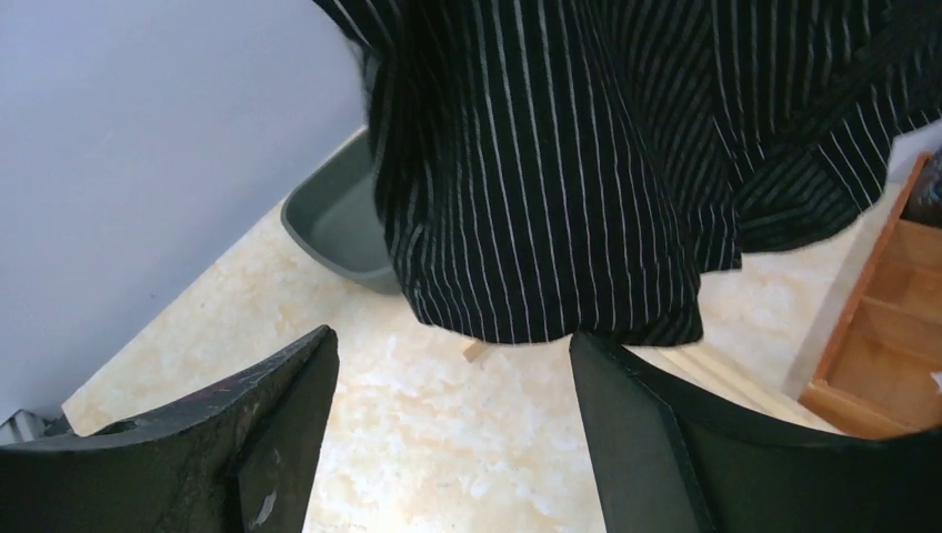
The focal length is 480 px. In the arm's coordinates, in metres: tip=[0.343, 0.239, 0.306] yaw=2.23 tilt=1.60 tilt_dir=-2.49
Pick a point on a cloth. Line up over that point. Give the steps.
Cloth: pixel (610, 150)
Where the gripper would land: (458, 336)
Gap right in the picture ~ 0.052 m
Gap up in the picture ~ 0.020 m
Picture right, in the arm's axes = (cos(yaw), sin(yaw)) = (cos(2.23), sin(2.23)) = (-0.612, 0.790)
Picture up, in the arm's axes = (-sin(yaw), cos(yaw)) = (-0.790, -0.612)
Move = gap right * picture right + gap up * picture up = 0.052 * (-0.612, 0.790) + 0.020 * (-0.790, -0.612) = (-0.048, 0.029) m
Target = tip + move = (0.343, 0.239) + (-0.048, 0.029) = (0.295, 0.268) m
Distance to move = sqrt((-0.048)**2 + 0.029**2) = 0.056 m
Lined up before moving (within 0.02 m)? 0.056 >= 0.02, so no
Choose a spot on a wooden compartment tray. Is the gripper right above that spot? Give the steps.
Wooden compartment tray: pixel (894, 319)
Where the gripper would land: (458, 336)
Gap right in the picture ~ 0.260 m
Gap up in the picture ~ 0.122 m
Picture right, in the arm's axes = (cos(yaw), sin(yaw)) = (cos(2.23), sin(2.23)) = (-0.612, 0.790)
Picture up, in the arm's axes = (-sin(yaw), cos(yaw)) = (-0.790, -0.612)
Move = gap right * picture right + gap up * picture up = 0.260 * (-0.612, 0.790) + 0.122 * (-0.790, -0.612) = (-0.256, 0.131) m
Target = tip + move = (0.343, 0.239) + (-0.256, 0.131) = (0.087, 0.370) m
Distance to move = sqrt((-0.256)**2 + 0.131**2) = 0.288 m
Lined up (within 0.02 m)? 0.288 >= 0.02, so no
